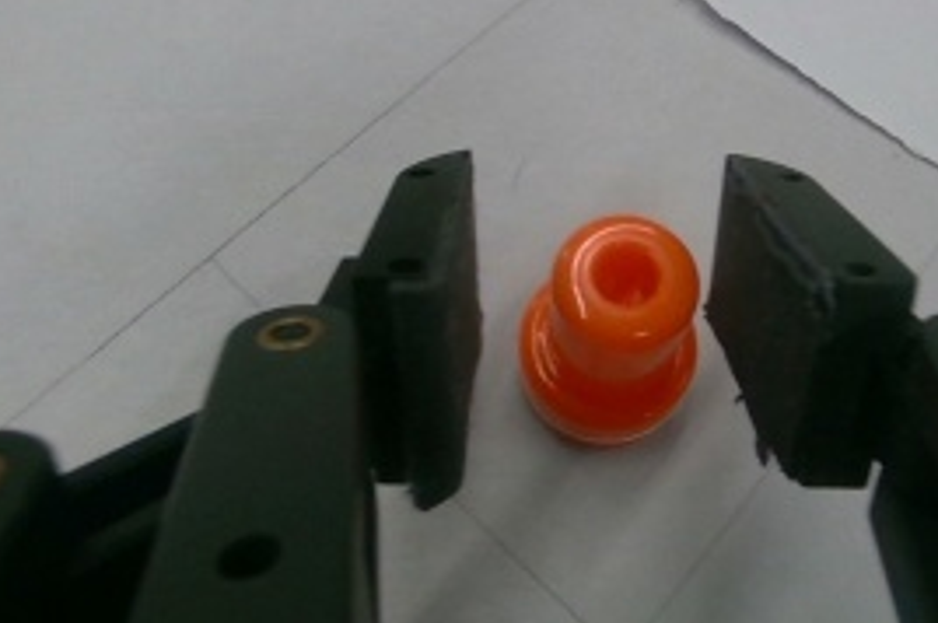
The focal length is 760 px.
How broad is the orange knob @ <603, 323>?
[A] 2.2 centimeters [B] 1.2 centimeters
A
